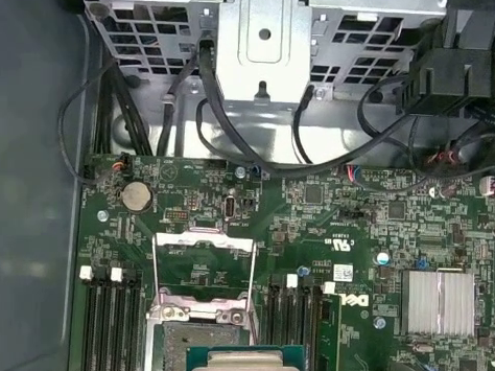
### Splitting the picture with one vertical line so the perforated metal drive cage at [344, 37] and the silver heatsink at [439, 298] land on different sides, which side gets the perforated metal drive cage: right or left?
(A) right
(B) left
B

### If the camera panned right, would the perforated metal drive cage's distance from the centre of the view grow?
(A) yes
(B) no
B

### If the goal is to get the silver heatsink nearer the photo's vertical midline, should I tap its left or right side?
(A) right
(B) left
A

